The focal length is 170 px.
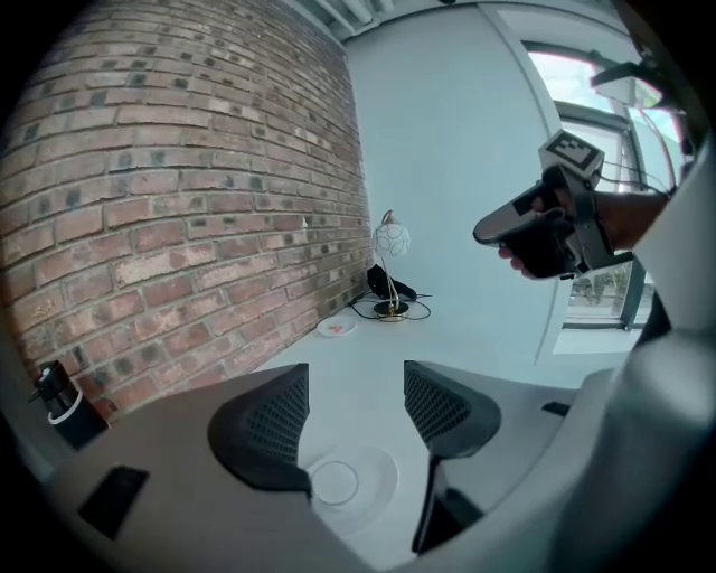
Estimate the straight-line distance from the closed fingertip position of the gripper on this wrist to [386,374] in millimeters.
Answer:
336

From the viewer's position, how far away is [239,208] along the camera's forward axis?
37.2 centimetres

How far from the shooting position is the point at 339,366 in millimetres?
434

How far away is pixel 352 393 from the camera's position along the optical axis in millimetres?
345

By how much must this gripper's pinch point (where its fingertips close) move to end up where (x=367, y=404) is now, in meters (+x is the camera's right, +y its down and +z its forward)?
(0.012, 0.204, 0.203)

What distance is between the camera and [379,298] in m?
0.876

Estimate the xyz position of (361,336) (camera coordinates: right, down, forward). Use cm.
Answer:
(1.3, 18.2, 56.5)

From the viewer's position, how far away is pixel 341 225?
2.505 feet

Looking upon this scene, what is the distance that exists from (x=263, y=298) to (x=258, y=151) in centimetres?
44.4

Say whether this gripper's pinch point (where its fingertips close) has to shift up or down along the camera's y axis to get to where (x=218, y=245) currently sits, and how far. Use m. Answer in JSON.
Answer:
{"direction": "up", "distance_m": 0.146}

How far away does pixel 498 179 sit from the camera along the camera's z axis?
604 mm

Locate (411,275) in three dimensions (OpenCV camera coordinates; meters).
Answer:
(0.311, -0.046, 0.960)

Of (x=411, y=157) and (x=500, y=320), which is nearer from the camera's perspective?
(x=500, y=320)

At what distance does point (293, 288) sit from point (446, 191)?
0.858 metres

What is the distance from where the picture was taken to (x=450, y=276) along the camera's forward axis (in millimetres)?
854

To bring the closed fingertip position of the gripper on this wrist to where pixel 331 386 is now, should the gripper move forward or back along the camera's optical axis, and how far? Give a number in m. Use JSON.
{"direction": "forward", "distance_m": 0.257}

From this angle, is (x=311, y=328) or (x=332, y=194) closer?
(x=311, y=328)

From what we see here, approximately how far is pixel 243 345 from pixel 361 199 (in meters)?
0.896

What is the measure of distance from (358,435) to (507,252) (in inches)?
14.88

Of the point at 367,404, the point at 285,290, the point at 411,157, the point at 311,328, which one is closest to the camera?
the point at 367,404

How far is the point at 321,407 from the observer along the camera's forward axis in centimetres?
31.1

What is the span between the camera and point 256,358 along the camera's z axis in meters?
0.431

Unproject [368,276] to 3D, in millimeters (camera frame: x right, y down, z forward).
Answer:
(56, -36, 880)

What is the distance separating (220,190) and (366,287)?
2.705 ft

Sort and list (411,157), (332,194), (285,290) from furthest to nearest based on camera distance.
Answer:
(411,157)
(332,194)
(285,290)

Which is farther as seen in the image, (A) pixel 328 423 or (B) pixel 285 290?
(B) pixel 285 290

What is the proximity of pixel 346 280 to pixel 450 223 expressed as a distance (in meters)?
0.614
